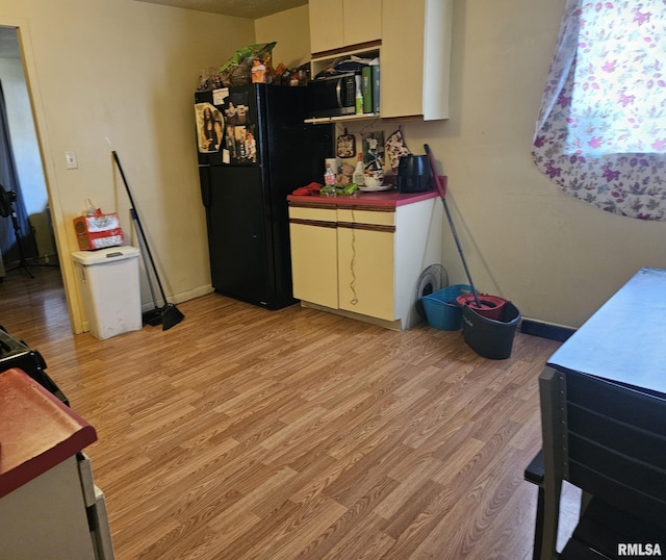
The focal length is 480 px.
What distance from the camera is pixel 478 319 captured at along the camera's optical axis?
9.12 feet

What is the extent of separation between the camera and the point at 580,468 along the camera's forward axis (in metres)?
0.94

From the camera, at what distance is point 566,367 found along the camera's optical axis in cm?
95

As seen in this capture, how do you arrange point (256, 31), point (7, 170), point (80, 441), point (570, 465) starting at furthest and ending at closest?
point (7, 170), point (256, 31), point (570, 465), point (80, 441)

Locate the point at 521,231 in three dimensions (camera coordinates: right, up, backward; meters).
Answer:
(1.21, 0.31, -3.06)

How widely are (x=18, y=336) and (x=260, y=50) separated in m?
2.72

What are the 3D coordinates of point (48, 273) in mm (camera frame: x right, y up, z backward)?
(-3100, 74, -5195)

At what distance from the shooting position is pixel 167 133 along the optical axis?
380 centimetres

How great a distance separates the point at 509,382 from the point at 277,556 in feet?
5.11

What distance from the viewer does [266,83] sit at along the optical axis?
11.0 feet

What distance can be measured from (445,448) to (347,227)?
65.0 inches

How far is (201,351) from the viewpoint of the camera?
3.08 m

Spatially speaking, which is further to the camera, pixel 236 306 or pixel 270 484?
pixel 236 306

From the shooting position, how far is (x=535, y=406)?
7.63 feet

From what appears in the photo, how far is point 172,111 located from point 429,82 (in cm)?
206

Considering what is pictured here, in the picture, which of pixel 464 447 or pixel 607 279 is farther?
pixel 607 279

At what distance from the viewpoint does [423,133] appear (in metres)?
3.37

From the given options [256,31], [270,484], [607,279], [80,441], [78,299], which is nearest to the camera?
[80,441]

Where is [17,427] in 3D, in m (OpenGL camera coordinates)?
(-0.54, -0.25, -0.82)

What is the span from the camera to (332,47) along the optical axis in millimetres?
3258

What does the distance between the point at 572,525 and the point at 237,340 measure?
2215 millimetres

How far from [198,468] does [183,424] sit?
1.20 feet
